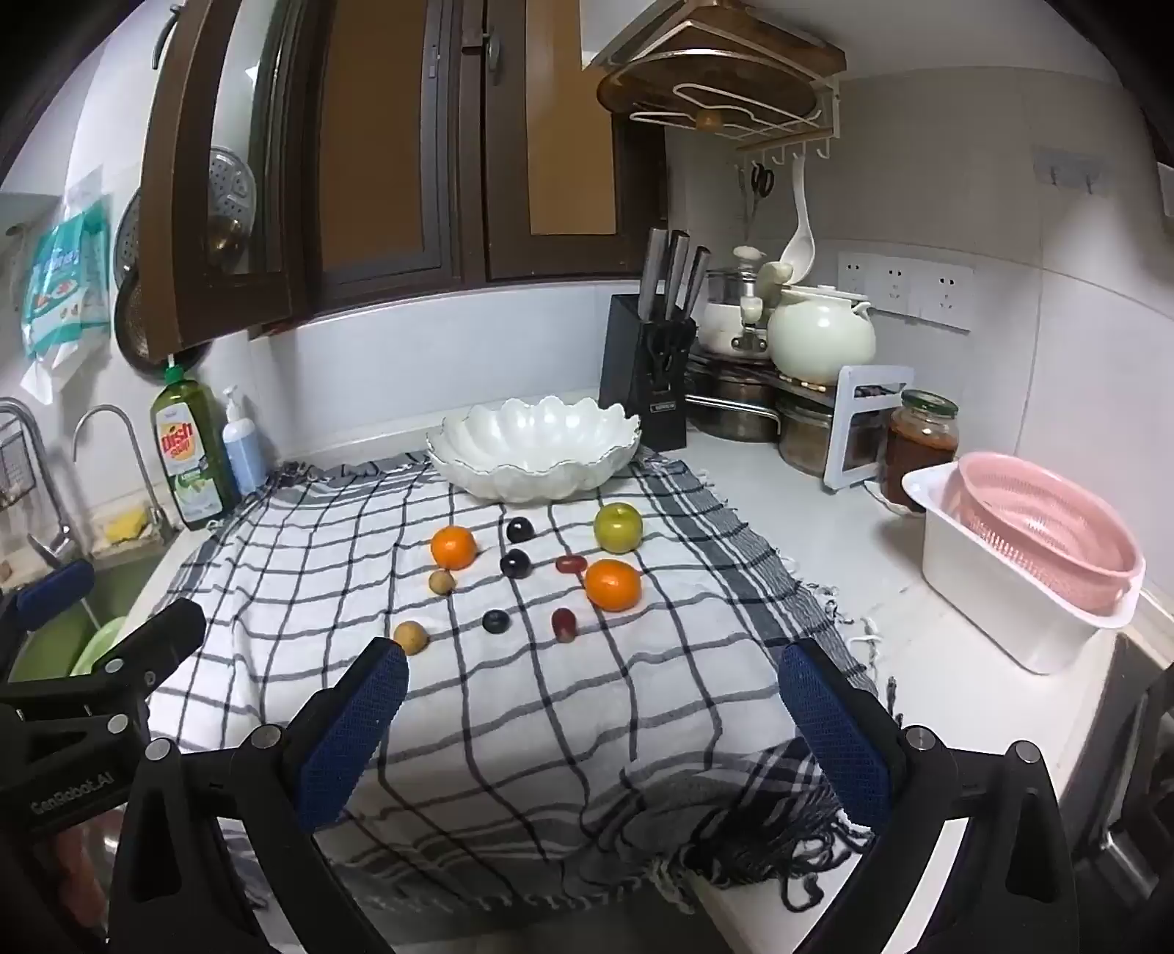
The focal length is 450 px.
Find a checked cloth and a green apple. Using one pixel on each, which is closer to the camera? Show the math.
Checked cloth: pixel (536, 770), depth ≈ 24.7 cm
Green apple: pixel (617, 525), depth ≈ 42.2 cm
Comparison: 24.7 < 42.2
Answer: checked cloth
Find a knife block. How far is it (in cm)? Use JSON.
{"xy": [629, 382], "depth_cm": 62.4}
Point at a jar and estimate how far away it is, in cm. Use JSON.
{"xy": [923, 428], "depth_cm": 44.3}
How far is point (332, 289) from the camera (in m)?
0.660
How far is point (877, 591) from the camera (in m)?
0.363
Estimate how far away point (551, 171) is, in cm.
65.4
